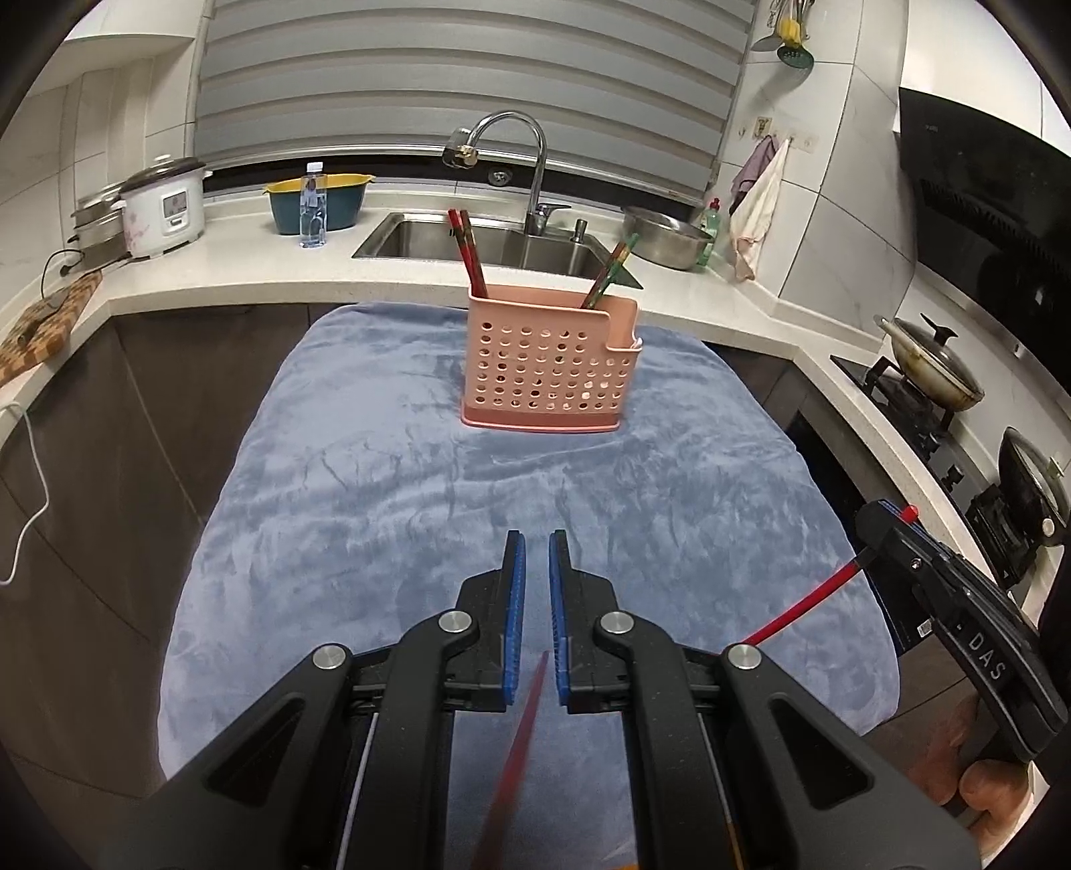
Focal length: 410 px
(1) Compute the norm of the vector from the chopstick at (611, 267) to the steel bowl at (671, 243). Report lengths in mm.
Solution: 659 millimetres
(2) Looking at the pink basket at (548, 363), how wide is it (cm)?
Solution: 17.9 centimetres
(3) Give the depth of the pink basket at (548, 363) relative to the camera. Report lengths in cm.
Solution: 41.1 centimetres
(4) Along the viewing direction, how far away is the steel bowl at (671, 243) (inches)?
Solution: 36.7 inches
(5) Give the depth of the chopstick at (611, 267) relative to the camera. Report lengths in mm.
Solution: 411 millimetres
